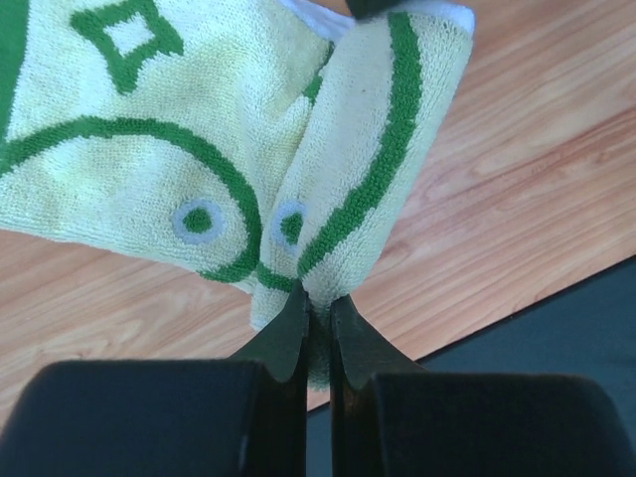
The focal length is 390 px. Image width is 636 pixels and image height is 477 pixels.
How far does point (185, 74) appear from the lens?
0.149 meters

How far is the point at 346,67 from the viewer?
0.133m

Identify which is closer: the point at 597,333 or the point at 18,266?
the point at 18,266

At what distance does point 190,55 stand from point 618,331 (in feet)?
0.781

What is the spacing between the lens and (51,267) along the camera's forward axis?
0.174 meters

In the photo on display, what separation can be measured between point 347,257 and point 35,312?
0.509 feet

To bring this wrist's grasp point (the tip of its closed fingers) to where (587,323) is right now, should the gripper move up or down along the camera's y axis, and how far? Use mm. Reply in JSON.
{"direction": "down", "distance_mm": 21}

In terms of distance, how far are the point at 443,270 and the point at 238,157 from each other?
0.354 ft

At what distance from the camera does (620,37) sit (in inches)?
6.56

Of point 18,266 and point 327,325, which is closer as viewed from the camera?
point 327,325

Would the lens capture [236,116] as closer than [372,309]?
Yes

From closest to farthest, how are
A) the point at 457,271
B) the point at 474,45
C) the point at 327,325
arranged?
the point at 327,325 → the point at 474,45 → the point at 457,271

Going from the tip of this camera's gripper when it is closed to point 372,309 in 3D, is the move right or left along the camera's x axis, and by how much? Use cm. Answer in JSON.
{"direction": "right", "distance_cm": 2.4}

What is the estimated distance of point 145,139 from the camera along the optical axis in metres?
0.151

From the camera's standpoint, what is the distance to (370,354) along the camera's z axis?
81mm

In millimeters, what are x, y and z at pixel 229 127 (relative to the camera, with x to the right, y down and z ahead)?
(-38, -45, 153)

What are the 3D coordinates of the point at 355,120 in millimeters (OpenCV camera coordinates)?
(10, -39, 126)

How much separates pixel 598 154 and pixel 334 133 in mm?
132

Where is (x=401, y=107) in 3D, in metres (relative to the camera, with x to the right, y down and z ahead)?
(0.023, -0.040, 0.116)

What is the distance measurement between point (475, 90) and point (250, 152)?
10.1 centimetres

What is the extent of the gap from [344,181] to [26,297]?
0.160 metres

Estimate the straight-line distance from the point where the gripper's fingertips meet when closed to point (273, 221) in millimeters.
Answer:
34

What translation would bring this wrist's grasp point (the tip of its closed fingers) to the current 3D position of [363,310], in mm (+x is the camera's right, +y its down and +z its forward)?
(20, 13, 39)

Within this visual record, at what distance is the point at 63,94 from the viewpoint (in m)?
0.146

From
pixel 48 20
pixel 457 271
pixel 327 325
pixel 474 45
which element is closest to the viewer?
pixel 327 325

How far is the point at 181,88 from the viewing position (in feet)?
0.491

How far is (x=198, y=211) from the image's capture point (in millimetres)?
153
